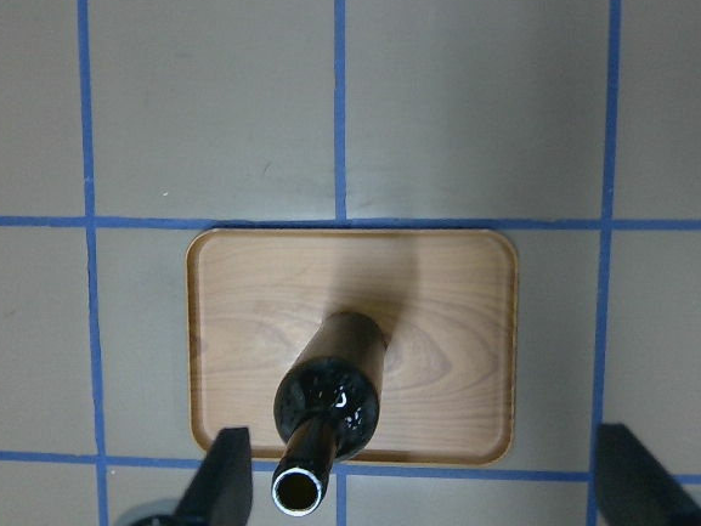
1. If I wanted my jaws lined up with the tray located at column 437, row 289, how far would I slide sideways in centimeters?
Right 4.6 cm
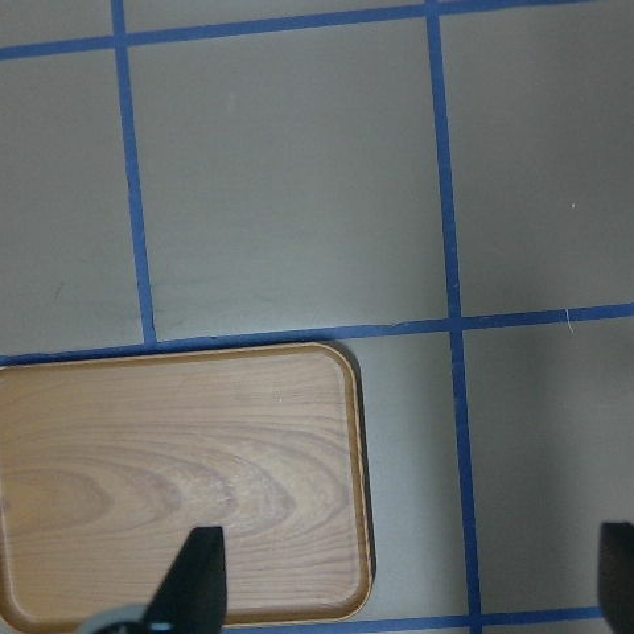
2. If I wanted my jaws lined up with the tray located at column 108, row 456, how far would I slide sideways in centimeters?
Left 21.7 cm
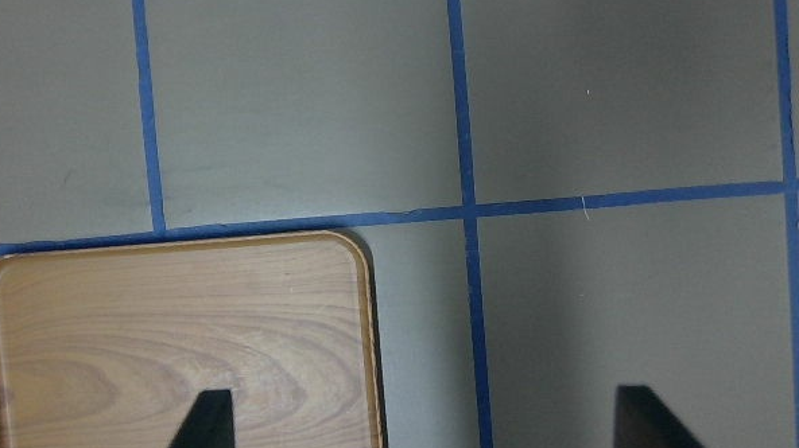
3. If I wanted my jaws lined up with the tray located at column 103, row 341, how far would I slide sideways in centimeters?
Left 22.6 cm
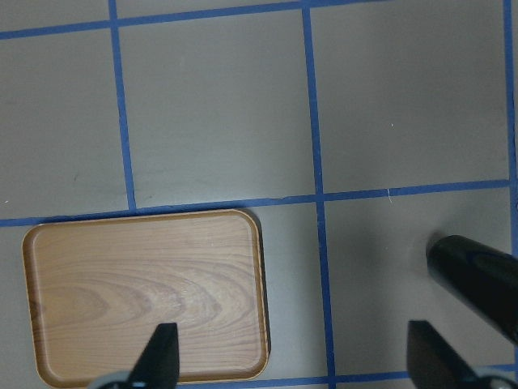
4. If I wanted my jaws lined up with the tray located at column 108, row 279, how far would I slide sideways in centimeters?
Left 21.4 cm
